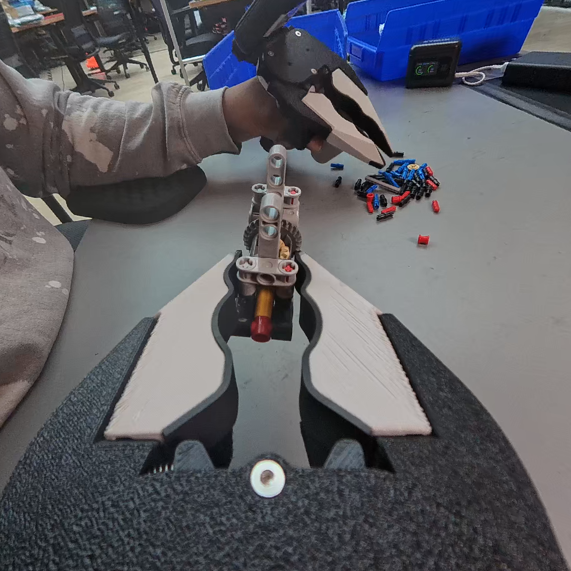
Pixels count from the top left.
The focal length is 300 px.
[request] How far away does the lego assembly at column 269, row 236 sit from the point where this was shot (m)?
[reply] ~0.112m
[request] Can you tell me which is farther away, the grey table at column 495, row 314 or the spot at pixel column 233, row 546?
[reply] the grey table at column 495, row 314
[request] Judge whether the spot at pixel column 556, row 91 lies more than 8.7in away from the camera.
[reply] yes
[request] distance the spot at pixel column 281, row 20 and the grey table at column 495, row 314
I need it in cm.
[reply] ~28.7cm
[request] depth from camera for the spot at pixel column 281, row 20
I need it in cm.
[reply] ~25.5cm
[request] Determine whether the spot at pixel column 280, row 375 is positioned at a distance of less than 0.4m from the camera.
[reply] yes
